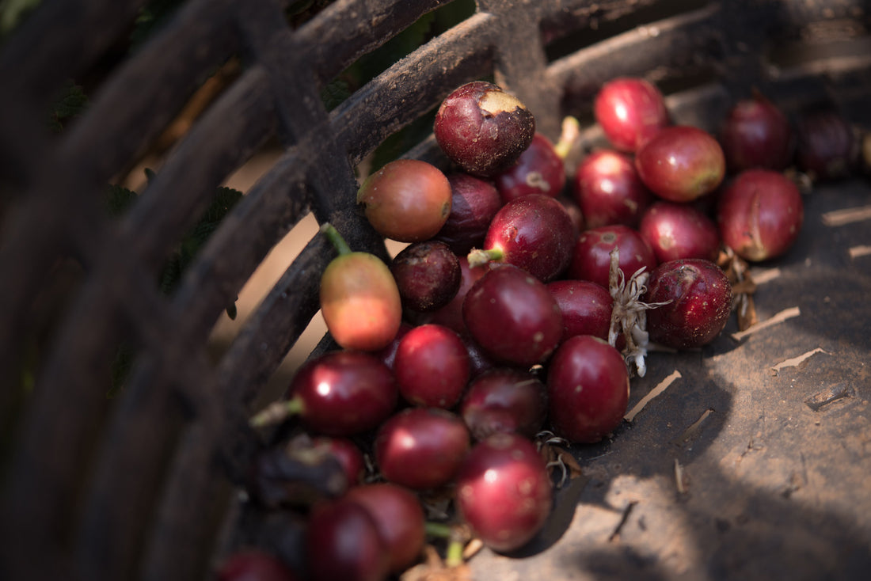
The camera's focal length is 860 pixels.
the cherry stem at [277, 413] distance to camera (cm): 11.3
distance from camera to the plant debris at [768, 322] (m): 0.142
